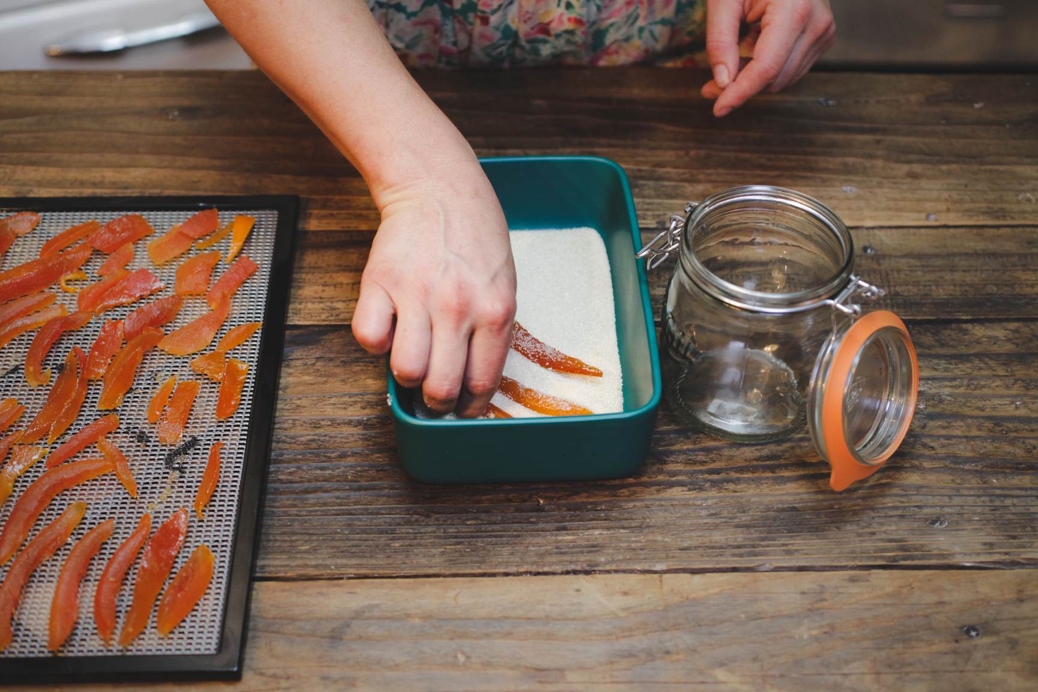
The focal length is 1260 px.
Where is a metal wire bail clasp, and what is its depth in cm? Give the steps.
Position in the image: (667, 239)
Edge pixels: (646, 266), (697, 202)
Size in pixels = √((697 - 646)² + (266 - 202)²) = 82 px
Actual size ≈ 4.5 cm
Distance = focal length · actual size / size in pixels = 1260 · 4.5 / 82 = 69.1 cm
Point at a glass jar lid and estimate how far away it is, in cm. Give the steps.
Position in the image: (862, 395)
Edge pixels: (841, 489), (882, 310)
Size in pixels = √((882 - 841)² + (489 - 310)²) = 184 px
Actual size ≈ 9.6 cm
Distance = focal length · actual size / size in pixels = 1260 · 9.6 / 184 = 65.7 cm
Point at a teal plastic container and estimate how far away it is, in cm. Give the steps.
Position in the image: (637, 343)
Edge pixels: (515, 480), (608, 160)
Size in pixels = √((608 - 515)² + (480 - 160)²) = 333 px
Actual size ≈ 17.6 cm
Distance = focal length · actual size / size in pixels = 1260 · 17.6 / 333 = 66.6 cm
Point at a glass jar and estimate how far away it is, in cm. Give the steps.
Position in the image: (782, 331)
Edge pixels: (686, 206), (881, 464)
Size in pixels = √((881 - 686)² + (464 - 206)²) = 323 px
Actual size ≈ 17.7 cm
Distance = focal length · actual size / size in pixels = 1260 · 17.7 / 323 = 69.0 cm
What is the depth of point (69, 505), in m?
0.66
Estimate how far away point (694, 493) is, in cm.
67.8
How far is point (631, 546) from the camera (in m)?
0.66
